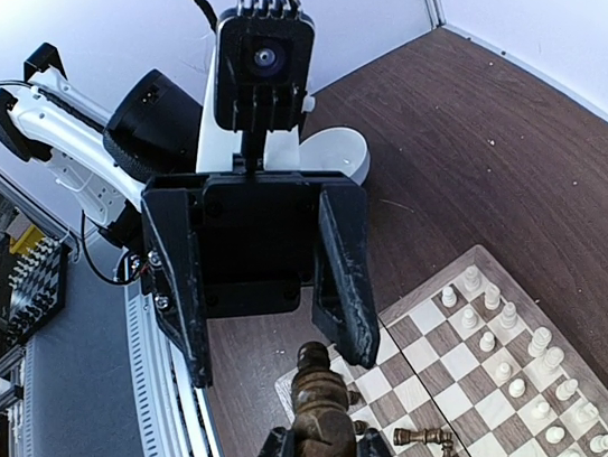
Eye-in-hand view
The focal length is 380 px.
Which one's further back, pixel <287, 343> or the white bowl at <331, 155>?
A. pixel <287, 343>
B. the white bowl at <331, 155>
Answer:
B
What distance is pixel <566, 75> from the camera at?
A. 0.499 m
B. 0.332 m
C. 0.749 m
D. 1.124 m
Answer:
A
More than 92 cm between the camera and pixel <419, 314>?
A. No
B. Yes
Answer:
A
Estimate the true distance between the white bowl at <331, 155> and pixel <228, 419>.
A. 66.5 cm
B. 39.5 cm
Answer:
B
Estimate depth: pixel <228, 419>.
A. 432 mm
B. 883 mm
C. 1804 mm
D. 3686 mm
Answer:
A
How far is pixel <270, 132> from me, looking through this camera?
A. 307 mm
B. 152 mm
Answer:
B
